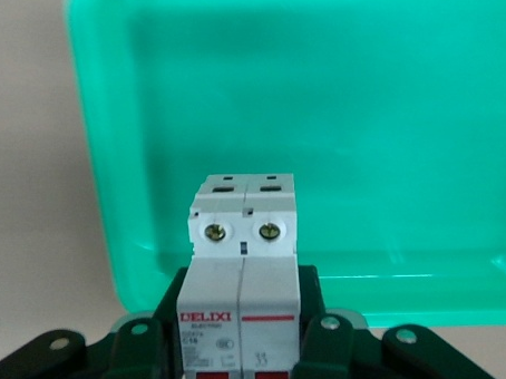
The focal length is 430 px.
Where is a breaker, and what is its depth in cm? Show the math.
Pixel: (239, 298)
Edge pixels: (183, 285), (299, 285)
Span in the image = 299 − 183 = 116 px
Physical span ≈ 3.6 cm
Depth = focal length × physical span / span in the image = 430 × 3.6 / 116 = 13.3 cm
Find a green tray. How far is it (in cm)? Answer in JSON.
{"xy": [434, 86], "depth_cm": 29.1}
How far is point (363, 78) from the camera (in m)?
0.289
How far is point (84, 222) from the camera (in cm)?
33.0
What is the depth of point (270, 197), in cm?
15.8
